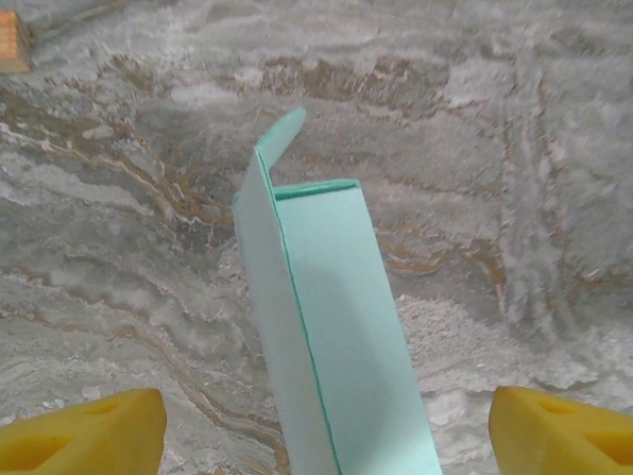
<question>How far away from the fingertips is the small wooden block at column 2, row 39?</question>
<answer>Close to 26.8 cm.</answer>
